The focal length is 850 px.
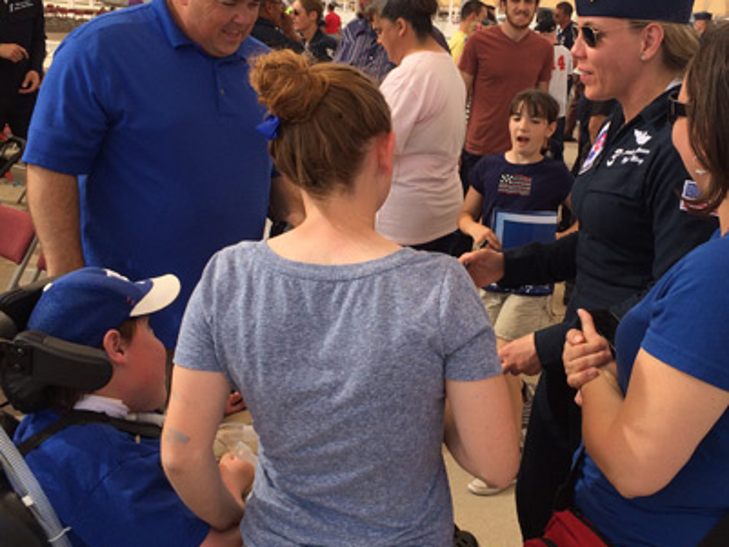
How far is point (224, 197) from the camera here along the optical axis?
243cm

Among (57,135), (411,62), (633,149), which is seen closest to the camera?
(633,149)

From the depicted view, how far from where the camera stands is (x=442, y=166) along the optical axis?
3.50 m

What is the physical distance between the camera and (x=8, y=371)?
1517 millimetres

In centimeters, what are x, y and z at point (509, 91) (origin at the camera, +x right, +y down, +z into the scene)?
(94, -118, 546)

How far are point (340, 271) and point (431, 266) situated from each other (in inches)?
5.2

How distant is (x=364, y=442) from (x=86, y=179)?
143cm

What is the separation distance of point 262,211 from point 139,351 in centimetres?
97

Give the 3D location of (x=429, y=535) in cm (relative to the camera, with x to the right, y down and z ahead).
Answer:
(11, 42, 136)

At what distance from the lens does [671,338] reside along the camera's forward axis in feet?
3.86

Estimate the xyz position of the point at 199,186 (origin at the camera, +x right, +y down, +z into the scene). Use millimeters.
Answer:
(-449, -239, 2376)

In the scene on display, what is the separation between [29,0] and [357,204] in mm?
5755

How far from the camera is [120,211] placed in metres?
2.38

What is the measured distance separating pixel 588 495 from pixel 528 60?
4.49 metres

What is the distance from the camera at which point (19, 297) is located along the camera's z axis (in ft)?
5.54

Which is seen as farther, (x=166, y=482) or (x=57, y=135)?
(x=57, y=135)

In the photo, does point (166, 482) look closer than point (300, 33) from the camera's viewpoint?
Yes

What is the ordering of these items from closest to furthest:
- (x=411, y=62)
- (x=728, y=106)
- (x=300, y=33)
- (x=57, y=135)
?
(x=728, y=106)
(x=57, y=135)
(x=411, y=62)
(x=300, y=33)

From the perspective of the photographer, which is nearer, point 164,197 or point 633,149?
point 633,149

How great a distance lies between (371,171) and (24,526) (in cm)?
80

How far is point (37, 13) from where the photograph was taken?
248 inches

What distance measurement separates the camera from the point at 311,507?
1.35m

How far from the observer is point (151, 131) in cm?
228
